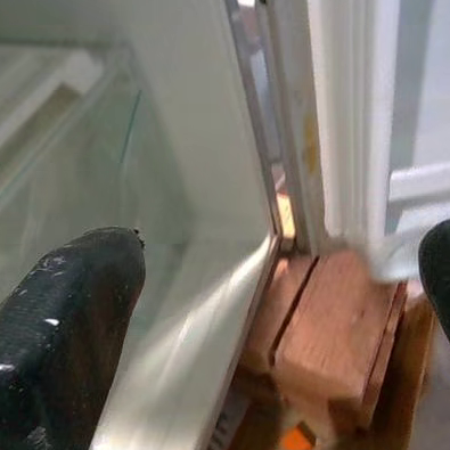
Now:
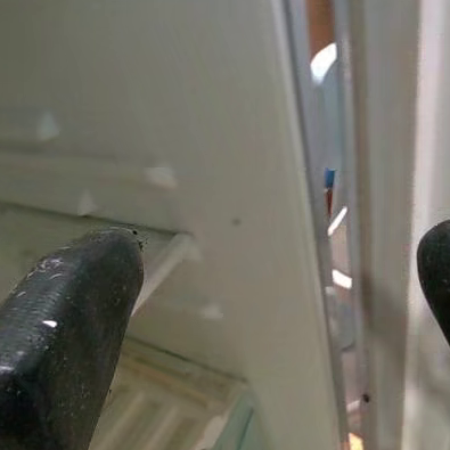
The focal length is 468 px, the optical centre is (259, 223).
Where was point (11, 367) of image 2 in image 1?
on the gripper
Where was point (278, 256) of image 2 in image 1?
out of view
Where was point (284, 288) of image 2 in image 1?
out of view
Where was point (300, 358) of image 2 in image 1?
out of view
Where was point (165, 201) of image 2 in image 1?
out of view
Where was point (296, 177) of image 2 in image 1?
out of view
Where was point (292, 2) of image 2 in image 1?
out of view
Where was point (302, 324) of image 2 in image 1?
out of view
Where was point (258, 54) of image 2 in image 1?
out of view
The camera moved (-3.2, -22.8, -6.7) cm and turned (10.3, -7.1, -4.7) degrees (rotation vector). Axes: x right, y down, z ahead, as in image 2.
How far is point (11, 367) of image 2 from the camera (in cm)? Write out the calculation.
Match in image 1: it moves with the camera, so can't triangulate
Depth ≈ 5.6 cm
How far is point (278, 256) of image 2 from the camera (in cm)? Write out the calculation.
Match in image 1: out of view, so can't triangulate
Depth ≈ 28.4 cm
